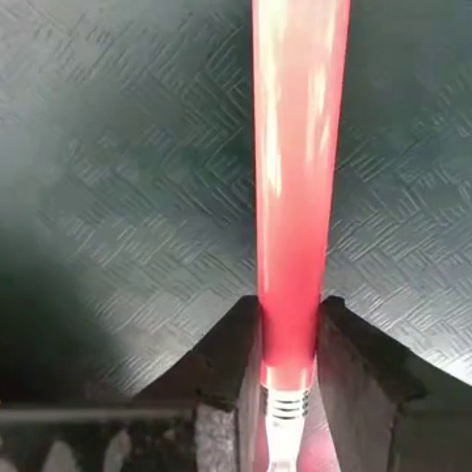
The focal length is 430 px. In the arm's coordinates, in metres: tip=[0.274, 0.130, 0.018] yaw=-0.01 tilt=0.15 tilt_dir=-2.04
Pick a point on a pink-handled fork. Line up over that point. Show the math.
Pink-handled fork: at (298, 157)
Where the gripper would land: (288, 314)
Offset right in the image ≈ 0.001 m
Offset up in the image ≈ 0.043 m
Image right, in the arm's axes = (cos(yaw), sin(yaw)) = (cos(-0.01), sin(-0.01)) = (1.000, -0.010)
Image up, in the arm's axes = (-sin(yaw), cos(yaw)) = (0.010, 1.000)
Move = offset right × image right + offset up × image up = 0.001 × (1.000, -0.010) + 0.043 × (0.010, 1.000) = (0.001, 0.043) m
New position = tip + move = (0.274, 0.130) + (0.001, 0.043) = (0.275, 0.173) m
Distance to move = √(0.001² + 0.043²) = 0.043 m
Lined up to begin with (within 0.02 m)? 0.043 ≥ 0.02, so no
